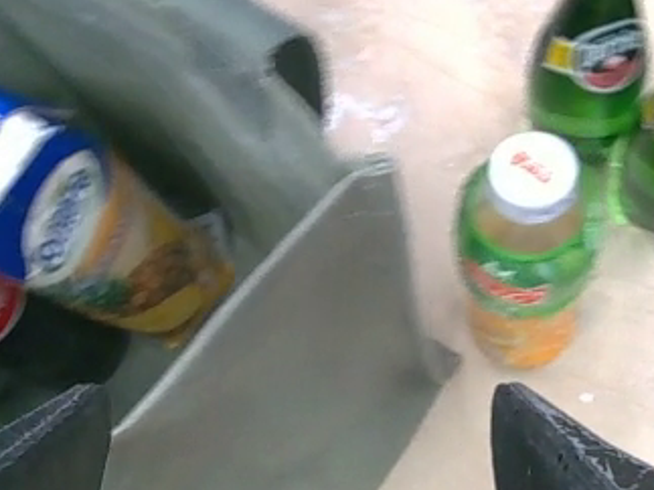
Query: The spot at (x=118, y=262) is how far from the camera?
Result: 39.9 cm
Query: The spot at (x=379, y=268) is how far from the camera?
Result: 26.9 cm
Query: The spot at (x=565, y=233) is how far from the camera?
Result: 30.2 cm
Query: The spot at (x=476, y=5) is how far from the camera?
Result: 56.8 cm
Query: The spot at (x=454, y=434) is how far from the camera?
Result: 47.1 cm
